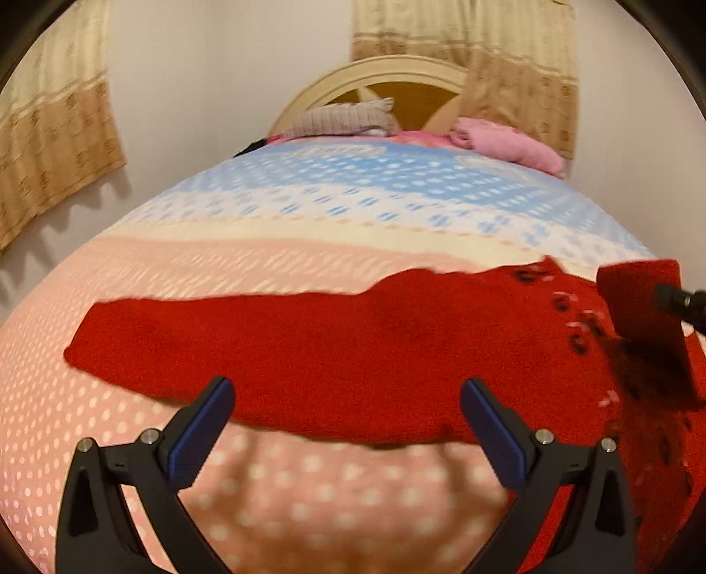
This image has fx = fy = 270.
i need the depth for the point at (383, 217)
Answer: 36.4 centimeters
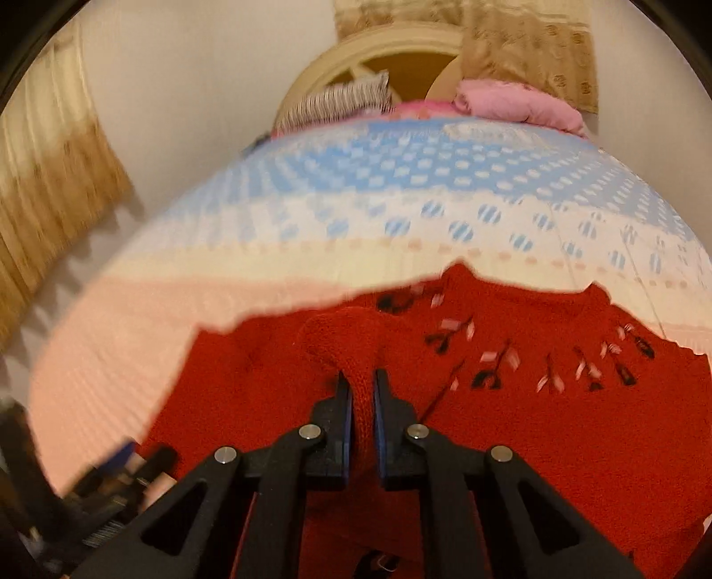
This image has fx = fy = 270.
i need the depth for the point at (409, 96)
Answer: 120.4 centimeters
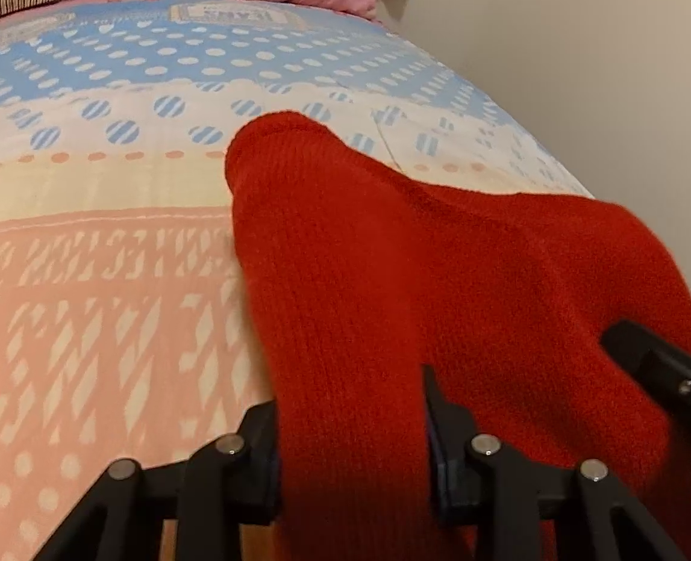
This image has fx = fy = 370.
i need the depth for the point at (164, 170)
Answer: 24.0 centimeters
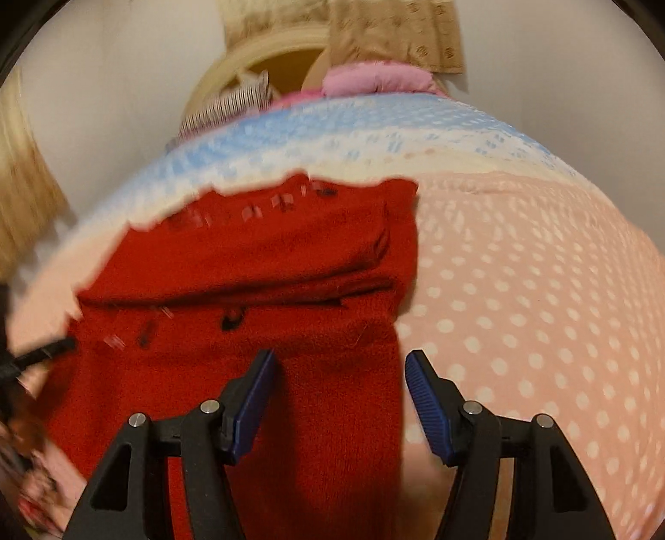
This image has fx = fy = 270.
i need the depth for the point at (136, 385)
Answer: 12.6 centimeters
